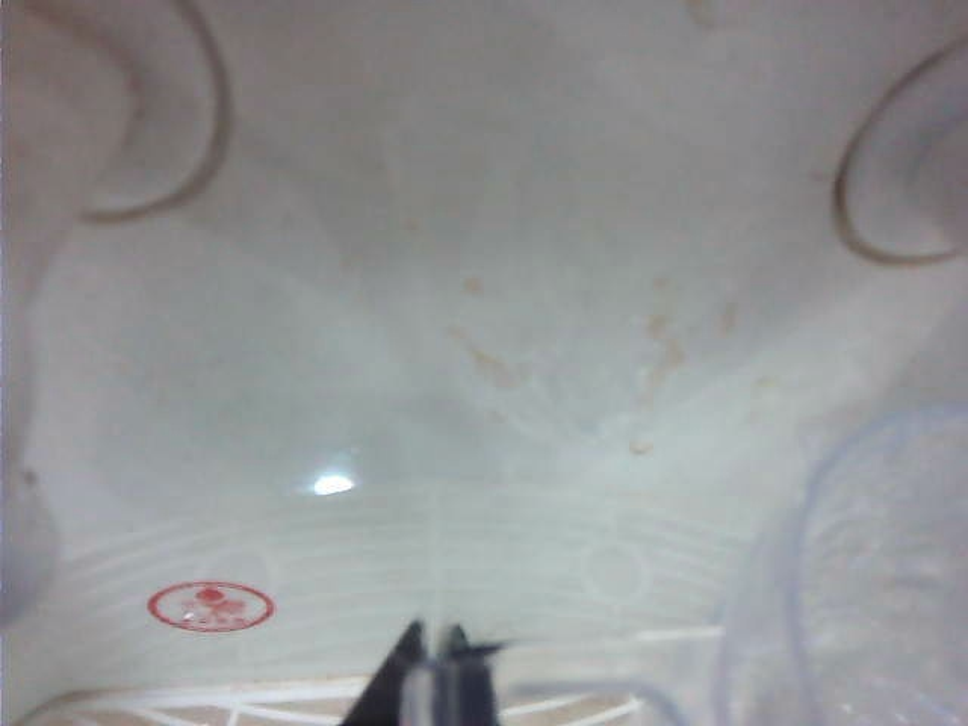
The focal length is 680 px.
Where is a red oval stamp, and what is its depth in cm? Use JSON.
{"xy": [209, 607], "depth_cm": 15.5}
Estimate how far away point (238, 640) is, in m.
0.17
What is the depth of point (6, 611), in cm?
14.8
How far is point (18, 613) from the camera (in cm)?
14.9
